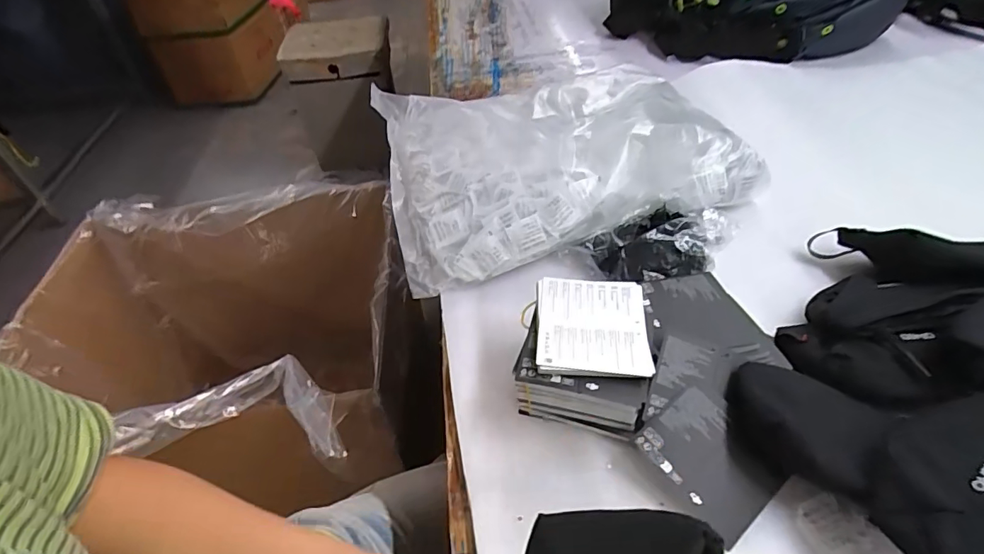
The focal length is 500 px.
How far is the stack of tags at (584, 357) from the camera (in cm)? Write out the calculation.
Endpoints: (584, 279), (584, 426)
Real size ≈ 13.0 cm
Size in pixels = 426 - 279 = 147 px
Distance from the camera = focal length · real size / size in pixels = 500 · 13.0 / 147 = 44.2 cm
